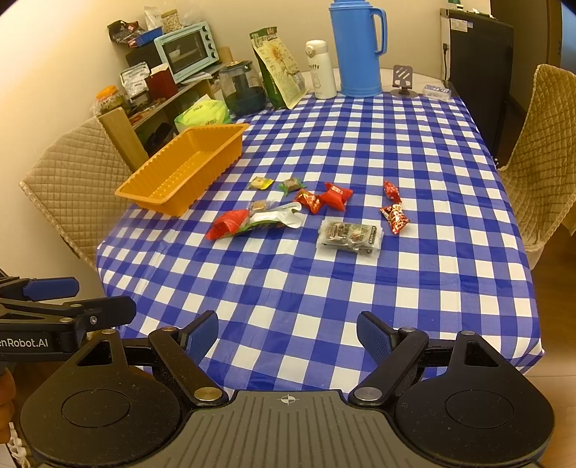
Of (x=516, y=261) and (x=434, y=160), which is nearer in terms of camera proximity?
(x=516, y=261)

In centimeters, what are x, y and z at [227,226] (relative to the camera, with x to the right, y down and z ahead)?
(-8.8, -1.2, 39.6)

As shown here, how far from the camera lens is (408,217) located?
38.1 cm

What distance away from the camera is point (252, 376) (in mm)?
264

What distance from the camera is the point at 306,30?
3.854 feet

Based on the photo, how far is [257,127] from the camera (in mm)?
687

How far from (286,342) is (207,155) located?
51.8cm

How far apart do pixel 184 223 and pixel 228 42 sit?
1.445 m

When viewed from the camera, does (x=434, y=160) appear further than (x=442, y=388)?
Yes

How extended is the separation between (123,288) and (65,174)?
766 millimetres

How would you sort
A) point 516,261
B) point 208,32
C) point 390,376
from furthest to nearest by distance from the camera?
point 208,32
point 516,261
point 390,376

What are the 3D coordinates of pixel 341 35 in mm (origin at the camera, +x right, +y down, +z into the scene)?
(150, -563, 610)

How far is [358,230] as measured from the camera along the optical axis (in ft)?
1.171

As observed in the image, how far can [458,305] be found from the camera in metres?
0.275

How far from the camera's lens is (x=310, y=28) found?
3.811 feet

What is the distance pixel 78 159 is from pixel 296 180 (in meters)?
0.941

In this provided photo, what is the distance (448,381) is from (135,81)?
1579 millimetres

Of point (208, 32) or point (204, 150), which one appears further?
point (208, 32)

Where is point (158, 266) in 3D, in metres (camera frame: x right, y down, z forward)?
(-0.215, 0.051, 0.417)

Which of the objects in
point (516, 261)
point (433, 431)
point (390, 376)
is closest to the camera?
point (433, 431)

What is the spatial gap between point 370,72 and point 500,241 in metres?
0.598

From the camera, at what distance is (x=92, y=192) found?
899 millimetres

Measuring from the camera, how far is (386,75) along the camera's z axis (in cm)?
84.0
